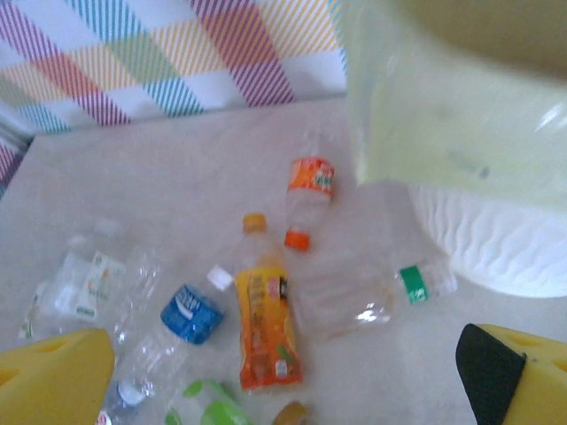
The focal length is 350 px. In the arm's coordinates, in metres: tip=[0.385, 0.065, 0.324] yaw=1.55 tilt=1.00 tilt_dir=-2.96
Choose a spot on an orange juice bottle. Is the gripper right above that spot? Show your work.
Orange juice bottle: pixel (270, 359)
Spot straight below the gripper: (376, 391)
Gap right in the picture ≈ -0.094 m
Gap up in the picture ≈ 0.028 m
Picture right, in the arm's axes = (cos(yaw), sin(yaw)) = (cos(1.55), sin(1.55)) = (0.021, 1.000)
Picture up, in the arm's axes = (-sin(yaw), cos(yaw)) = (-1.000, 0.021)
Move = gap right × picture right + gap up × picture up = -0.094 × (0.021, 1.000) + 0.028 × (-1.000, 0.021) = (-0.030, -0.093) m
New position = tip + move = (0.385, 0.065) + (-0.030, -0.093) = (0.355, -0.028) m
Length of the move = √((-0.030)² + (-0.093)²) = 0.098 m
Lined up (within 0.02 m)? 0.098 ≥ 0.02, so no
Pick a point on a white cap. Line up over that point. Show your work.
White cap: pixel (217, 276)
Spot straight below the gripper: (376, 391)
Gap right in the picture ≈ -0.167 m
Gap up in the picture ≈ 0.125 m
Picture right, in the arm's axes = (cos(yaw), sin(yaw)) = (cos(1.55), sin(1.55)) = (0.021, 1.000)
Picture up, in the arm's axes = (-sin(yaw), cos(yaw)) = (-1.000, 0.021)
Move = gap right × picture right + gap up × picture up = -0.167 × (0.021, 1.000) + 0.125 × (-1.000, 0.021) = (-0.129, -0.164) m
New position = tip + move = (0.385, 0.065) + (-0.129, -0.164) = (0.256, -0.099) m
Length of the move = √((-0.129)² + (-0.164)²) = 0.209 m
Lined up before the move (within 0.02 m)? 0.209 ≥ 0.02, so no
